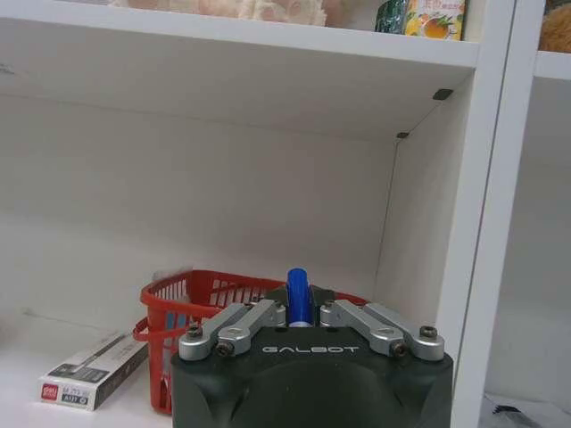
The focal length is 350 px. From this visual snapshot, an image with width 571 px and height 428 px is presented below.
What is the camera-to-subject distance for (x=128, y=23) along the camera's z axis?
10.24 inches

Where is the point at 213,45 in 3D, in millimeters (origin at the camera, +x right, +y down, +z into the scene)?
(-51, -130, 265)

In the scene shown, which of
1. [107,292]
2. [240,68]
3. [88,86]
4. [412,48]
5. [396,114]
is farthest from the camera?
[107,292]

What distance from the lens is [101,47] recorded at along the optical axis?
0.980 feet

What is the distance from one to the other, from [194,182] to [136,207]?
0.310 ft

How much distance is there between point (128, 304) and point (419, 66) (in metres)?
0.477

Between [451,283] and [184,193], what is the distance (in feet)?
1.239

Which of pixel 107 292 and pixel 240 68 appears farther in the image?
pixel 107 292

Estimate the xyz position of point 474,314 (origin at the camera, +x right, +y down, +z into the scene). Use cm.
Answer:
(13.0, 6.6, 23.4)

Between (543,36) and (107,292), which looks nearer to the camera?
(543,36)

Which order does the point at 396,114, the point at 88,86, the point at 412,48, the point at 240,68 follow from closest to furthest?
the point at 412,48 < the point at 240,68 < the point at 396,114 < the point at 88,86

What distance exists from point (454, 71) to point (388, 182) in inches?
9.29

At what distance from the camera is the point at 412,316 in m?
0.291

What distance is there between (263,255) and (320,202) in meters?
0.108

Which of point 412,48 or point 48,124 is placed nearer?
point 412,48

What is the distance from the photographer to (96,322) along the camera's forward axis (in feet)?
1.684

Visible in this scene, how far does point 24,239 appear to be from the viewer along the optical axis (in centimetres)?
52.9

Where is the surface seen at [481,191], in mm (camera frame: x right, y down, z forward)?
(136, -17, 235)

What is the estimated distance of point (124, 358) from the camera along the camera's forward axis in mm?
389

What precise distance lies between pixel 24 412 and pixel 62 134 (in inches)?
15.05

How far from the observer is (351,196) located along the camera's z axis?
0.479m

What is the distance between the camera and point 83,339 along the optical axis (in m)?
0.470

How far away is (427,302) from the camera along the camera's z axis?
0.851ft
